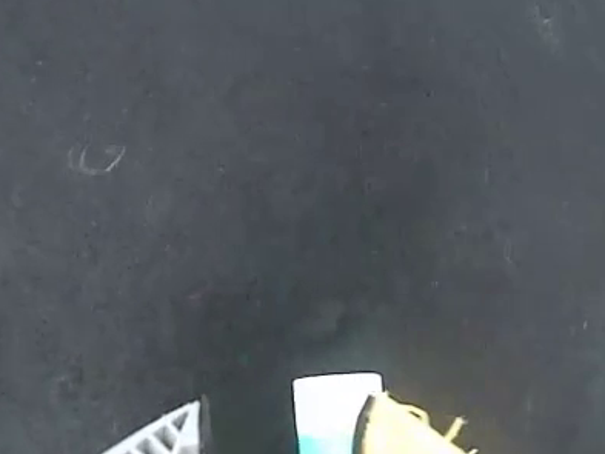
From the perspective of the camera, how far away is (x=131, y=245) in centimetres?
16.1

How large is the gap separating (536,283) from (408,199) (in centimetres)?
4.2

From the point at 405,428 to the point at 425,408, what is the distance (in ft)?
0.200

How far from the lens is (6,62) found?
16.0 centimetres

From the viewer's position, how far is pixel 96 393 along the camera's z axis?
0.498 feet

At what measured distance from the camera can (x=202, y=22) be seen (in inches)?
6.96

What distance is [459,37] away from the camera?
7.85 inches

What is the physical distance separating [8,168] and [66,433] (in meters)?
0.061

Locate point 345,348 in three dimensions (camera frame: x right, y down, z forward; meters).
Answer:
(0.011, 0.030, 0.172)

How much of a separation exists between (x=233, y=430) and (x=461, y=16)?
0.418 feet

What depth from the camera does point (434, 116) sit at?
192 millimetres

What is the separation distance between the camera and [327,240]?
0.577 ft

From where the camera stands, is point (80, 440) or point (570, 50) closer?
point (80, 440)

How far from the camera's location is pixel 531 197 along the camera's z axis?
197 mm

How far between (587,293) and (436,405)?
2.17 inches

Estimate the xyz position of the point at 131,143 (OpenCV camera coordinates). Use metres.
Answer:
(-0.041, -0.020, 0.165)

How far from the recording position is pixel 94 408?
0.151 m

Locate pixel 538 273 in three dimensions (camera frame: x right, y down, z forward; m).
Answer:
(0.063, 0.013, 0.194)
